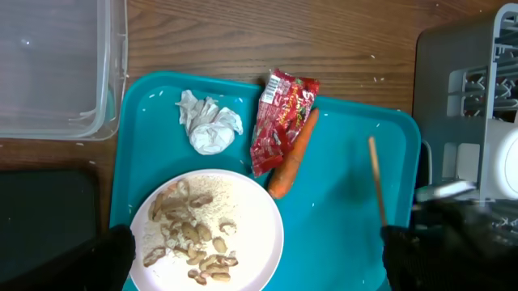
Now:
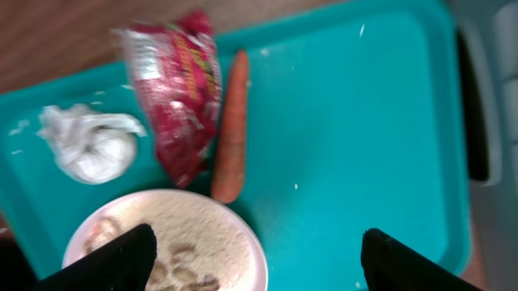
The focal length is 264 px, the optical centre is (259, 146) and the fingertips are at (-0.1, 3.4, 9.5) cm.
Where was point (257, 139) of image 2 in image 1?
[303, 164]
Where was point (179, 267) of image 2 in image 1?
[220, 237]
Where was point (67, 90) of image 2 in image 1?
[203, 85]
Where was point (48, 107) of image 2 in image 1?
[188, 90]
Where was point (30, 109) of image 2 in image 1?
[171, 86]
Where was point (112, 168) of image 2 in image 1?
[217, 146]
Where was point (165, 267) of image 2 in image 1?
[211, 233]
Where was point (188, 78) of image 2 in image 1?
[286, 111]
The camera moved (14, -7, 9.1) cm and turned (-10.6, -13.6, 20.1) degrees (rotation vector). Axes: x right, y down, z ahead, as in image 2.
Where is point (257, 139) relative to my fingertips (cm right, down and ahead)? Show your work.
Match in image 1: (303, 164)
Lens distortion: small
Without the rotation = (303, 164) rotated by (10.6, 13.6, -20.1) degrees = (366, 86)
Shift in x = 366 - 257 = 109 px
Pixels from centre = 366 - 259 = 107 px
Depth = (focal length * move right - pixels from centre * move ahead) / shift = (264 * 14 - 107 * 9.1) / 109 = (3696 - 973.7) / 109 = 2722.3 / 109 = 25.0 cm
Right of the camera = (x - centre x) * depth / focal length = (257 - 259) * 25.0 / 264 = -0.2 cm
Down from the camera = (y - centre y) * depth / focal length = (139 - 146) * 25.0 / 264 = -0.7 cm
Offset = (right, down, depth) - fingertips = (-0.2, -0.7, 25.0) - (-0.1, 3.4, 9.5) = (-0.1, -4.1, 15.5) cm
Between the fingers? no
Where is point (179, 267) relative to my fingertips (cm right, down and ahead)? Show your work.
Match in image 1: (220, 237)
Lens distortion: small
Without the rotation = (220, 237) rotated by (10.6, 13.6, -20.1) degrees = (306, 183)
Shift in x = 306 - 179 = 127 px
Pixels from centre = 306 - 259 = 47 px
Depth = (focal length * move right - pixels from centre * move ahead) / shift = (264 * 14 - 47 * 9.1) / 127 = (3696 - 427.7) / 127 = 3268.3 / 127 = 25.7 cm
Right of the camera ~ -7.9 cm
Down from the camera ~ 11.9 cm
Offset = (right, down, depth) - fingertips = (-7.9, 11.9, 25.7) - (-0.1, 3.4, 9.5) = (-7.8, 8.5, 16.2) cm
Between the fingers? no
